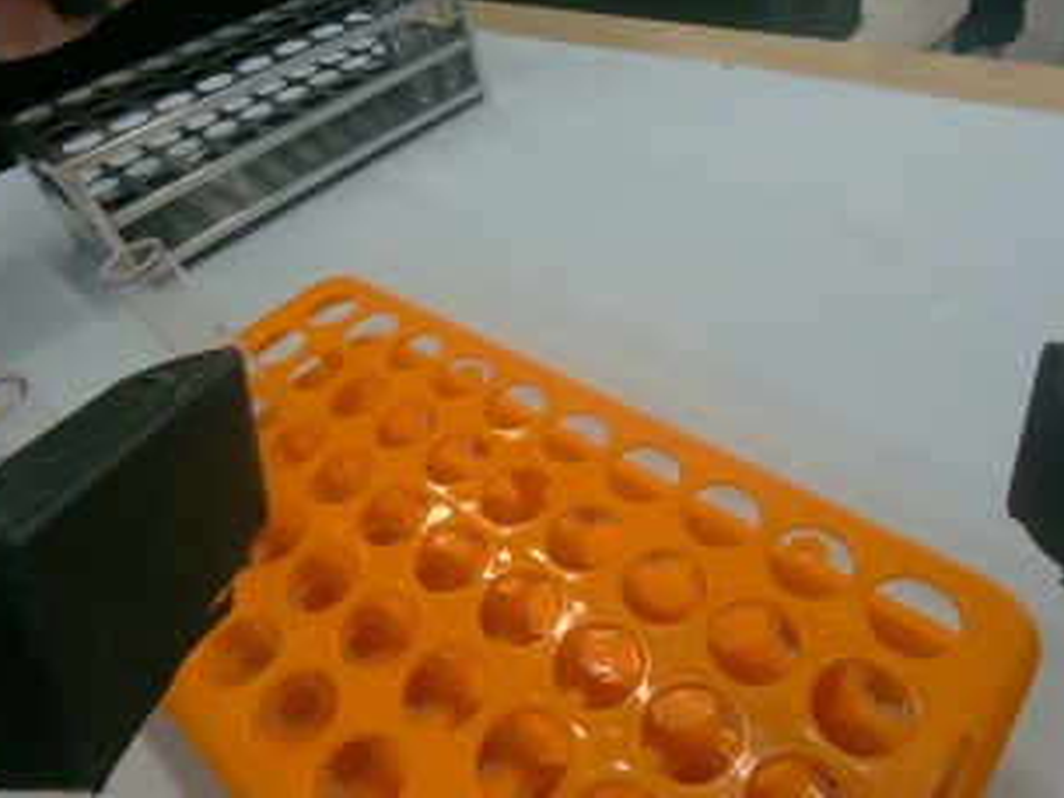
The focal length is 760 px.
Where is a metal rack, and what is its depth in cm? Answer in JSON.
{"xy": [187, 141], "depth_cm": 37.9}
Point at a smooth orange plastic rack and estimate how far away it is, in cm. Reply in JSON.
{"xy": [558, 614], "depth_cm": 16.5}
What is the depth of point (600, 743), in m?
0.14
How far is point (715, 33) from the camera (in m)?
0.57
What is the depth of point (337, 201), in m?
0.42
